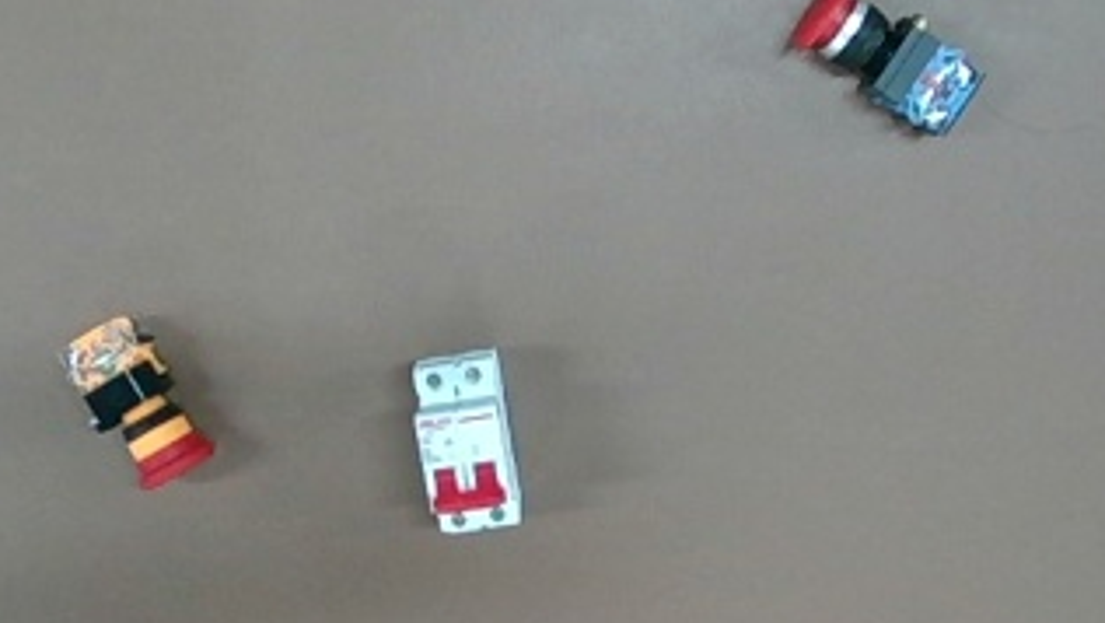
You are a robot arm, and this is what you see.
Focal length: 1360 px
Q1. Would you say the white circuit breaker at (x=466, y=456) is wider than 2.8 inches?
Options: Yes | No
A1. No

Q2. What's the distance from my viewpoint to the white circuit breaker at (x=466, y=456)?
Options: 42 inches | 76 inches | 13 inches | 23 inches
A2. 23 inches

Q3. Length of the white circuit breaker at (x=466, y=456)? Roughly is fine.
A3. 3 inches.

